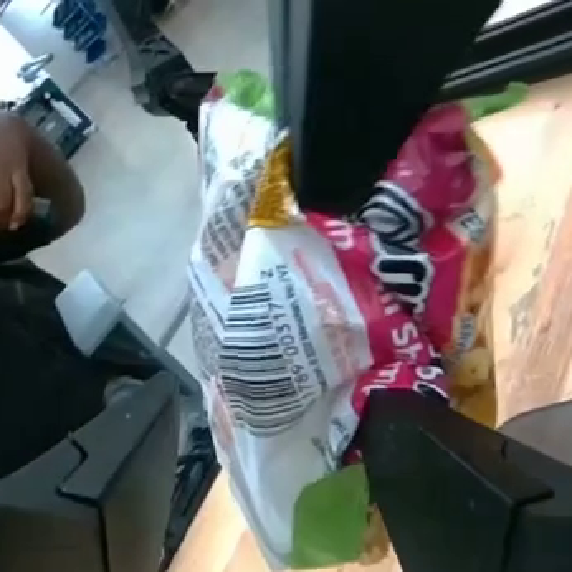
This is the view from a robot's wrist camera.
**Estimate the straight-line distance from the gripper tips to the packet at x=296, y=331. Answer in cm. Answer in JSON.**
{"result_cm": 2.3}

